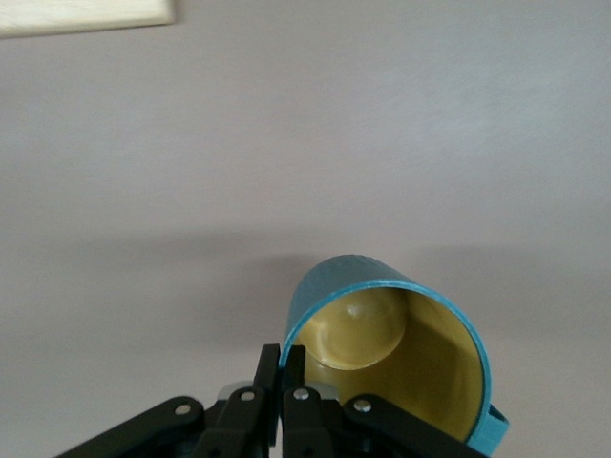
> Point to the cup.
(386,359)
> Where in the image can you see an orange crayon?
No orange crayon visible
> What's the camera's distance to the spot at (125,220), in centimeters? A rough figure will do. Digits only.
35
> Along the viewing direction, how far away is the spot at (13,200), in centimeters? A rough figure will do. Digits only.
36
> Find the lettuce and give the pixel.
No lettuce in view
